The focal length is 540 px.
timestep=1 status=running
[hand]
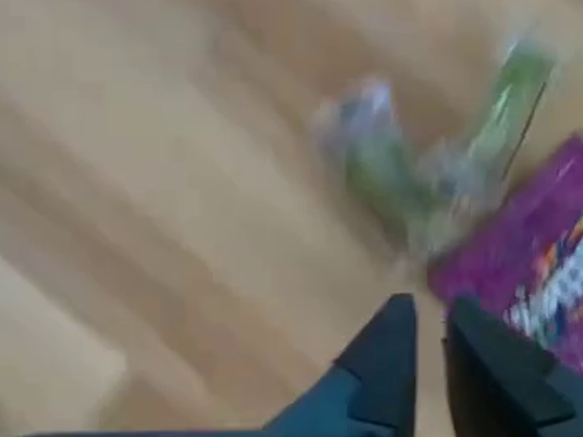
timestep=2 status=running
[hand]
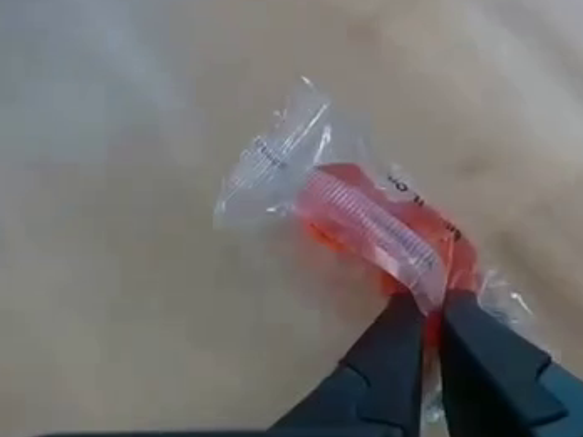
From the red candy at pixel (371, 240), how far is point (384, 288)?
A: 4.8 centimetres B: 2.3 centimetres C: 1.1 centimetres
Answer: C
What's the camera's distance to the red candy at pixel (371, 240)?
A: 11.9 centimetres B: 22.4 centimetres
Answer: A
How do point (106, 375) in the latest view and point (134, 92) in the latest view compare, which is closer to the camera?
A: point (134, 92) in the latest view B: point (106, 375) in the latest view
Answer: B
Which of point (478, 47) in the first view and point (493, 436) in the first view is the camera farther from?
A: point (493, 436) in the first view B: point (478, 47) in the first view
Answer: B
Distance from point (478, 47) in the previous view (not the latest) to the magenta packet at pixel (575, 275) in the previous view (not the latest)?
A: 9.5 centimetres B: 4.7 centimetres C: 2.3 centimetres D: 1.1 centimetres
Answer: A
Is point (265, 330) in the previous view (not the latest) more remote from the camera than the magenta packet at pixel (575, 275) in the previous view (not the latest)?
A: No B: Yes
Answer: B
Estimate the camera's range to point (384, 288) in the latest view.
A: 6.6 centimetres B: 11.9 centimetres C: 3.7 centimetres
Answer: B
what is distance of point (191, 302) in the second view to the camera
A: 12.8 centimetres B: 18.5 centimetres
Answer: A
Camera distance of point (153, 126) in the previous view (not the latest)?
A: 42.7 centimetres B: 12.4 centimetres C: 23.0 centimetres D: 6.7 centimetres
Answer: C
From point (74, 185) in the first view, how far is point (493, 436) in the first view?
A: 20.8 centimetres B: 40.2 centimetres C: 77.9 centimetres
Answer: A
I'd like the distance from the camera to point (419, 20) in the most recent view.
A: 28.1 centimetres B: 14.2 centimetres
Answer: B
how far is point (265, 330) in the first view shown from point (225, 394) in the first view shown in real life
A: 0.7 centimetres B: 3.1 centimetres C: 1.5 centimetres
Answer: B
